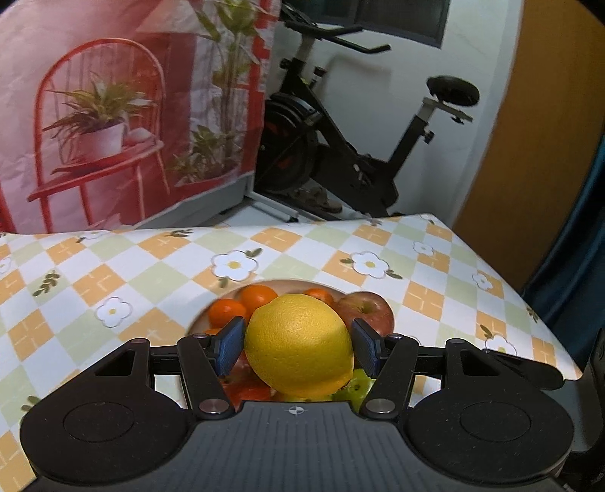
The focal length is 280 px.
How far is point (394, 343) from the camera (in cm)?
10.2
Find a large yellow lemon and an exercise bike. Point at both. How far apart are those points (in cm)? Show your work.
Large yellow lemon: pixel (297, 346), depth ≈ 12.4 cm
Exercise bike: pixel (293, 158), depth ≈ 124.4 cm
Gap across the image ≈ 48.7 cm
Depth gap = 124.4 − 12.4 = 112.0 cm
Straight-line distance = √(gap across the image² + depth gap²) = √(48.7² + 112.0²) = 122.1 cm
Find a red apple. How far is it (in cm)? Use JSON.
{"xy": [368, 306], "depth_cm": 22.9}
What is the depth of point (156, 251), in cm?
33.5
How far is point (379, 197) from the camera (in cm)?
114.1
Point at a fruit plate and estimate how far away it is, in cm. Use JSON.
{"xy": [282, 286], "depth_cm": 28.7}
